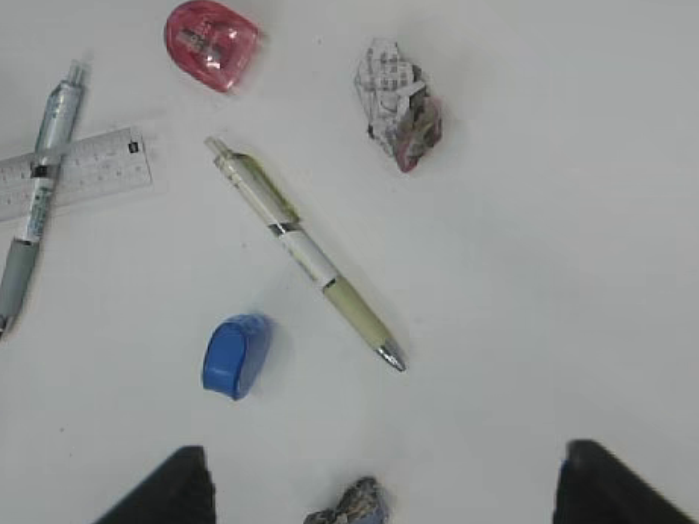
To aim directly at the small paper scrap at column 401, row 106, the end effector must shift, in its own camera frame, up.
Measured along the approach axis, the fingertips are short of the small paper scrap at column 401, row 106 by 0.261m.
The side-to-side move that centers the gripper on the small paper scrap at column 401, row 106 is 0.015m to the right.
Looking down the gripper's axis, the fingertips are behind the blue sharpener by 0.203m.
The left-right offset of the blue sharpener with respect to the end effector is 0.061m to the left.
